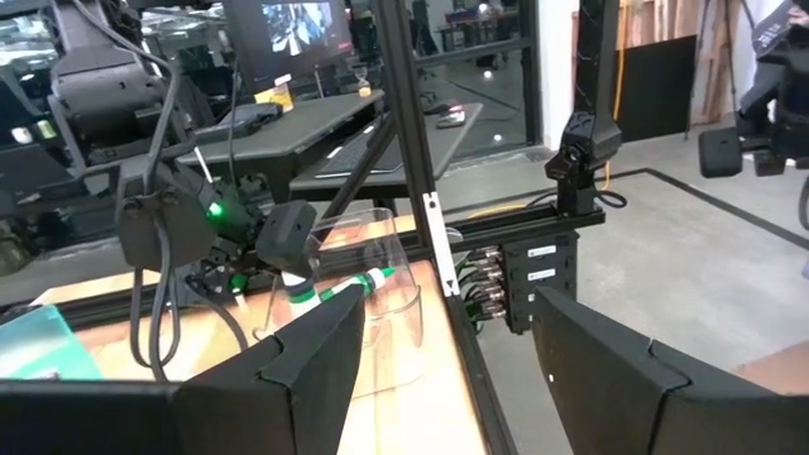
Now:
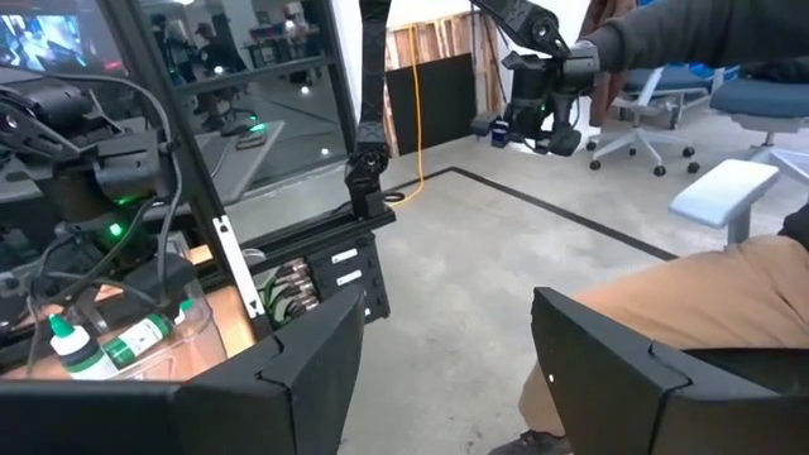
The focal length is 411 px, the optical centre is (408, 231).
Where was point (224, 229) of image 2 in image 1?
[432, 205]
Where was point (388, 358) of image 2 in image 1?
hidden
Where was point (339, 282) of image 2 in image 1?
[530, 277]
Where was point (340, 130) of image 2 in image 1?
[523, 117]
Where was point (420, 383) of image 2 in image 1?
hidden
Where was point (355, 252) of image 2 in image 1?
[554, 249]
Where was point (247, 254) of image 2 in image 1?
[447, 232]
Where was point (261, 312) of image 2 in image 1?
[456, 293]
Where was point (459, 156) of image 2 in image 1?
[658, 156]
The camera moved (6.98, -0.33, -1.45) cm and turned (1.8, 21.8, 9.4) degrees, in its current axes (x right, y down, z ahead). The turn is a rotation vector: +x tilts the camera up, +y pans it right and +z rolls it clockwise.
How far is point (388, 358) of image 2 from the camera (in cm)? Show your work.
In image 1: hidden, so can't triangulate
Depth by eye ~ 160.1 cm
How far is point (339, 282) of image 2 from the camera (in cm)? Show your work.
In image 1: (530, 277)
Lens distortion: small
Without the rotation = (530, 277) rotated by (-1.8, -21.8, -9.4) degrees = (378, 281)
Parallax in x = 378 - 339 = 39 px
Pixels from centre = 378 - 408 = -30 px
Depth = (focal length * move right - pixels from centre * move ahead) / parallax = (411 * 6.98 - (-30) * (-1.45)) / 39 = (2868.78 - 43.5) / 39 = 2825.28 / 39 = 72.4 cm
